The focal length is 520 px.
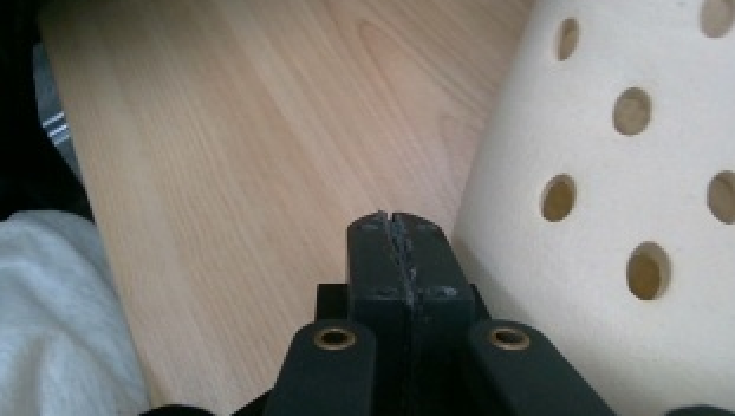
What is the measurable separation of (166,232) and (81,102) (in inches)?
3.35

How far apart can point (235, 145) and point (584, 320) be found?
14.1 centimetres

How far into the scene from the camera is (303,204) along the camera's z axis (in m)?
0.17

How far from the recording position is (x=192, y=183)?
0.613ft

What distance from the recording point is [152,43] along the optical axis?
0.23 meters

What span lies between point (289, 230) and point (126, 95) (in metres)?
0.10

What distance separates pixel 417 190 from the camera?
6.65 inches

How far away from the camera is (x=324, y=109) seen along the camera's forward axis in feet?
0.63

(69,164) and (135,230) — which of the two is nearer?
(135,230)

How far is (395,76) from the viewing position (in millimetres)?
192

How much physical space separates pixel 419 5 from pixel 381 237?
0.452ft

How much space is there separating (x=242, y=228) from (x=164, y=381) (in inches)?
2.15

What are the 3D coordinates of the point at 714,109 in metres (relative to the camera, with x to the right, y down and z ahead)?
(0.060, -0.017, 0.091)

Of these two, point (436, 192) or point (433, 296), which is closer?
point (433, 296)

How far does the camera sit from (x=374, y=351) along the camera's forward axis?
0.07 meters

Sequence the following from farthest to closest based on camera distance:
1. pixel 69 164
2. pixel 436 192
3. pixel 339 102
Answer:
pixel 69 164, pixel 339 102, pixel 436 192

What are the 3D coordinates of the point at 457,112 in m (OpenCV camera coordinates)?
(0.031, -0.033, 0.180)

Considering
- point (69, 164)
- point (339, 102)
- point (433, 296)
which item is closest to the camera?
point (433, 296)

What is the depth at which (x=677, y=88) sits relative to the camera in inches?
4.06

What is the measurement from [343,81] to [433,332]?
0.14m

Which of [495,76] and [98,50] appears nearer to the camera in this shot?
[495,76]

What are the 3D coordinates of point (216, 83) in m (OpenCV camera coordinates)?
(-0.061, -0.050, 0.208)

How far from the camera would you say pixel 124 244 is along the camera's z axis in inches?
7.10
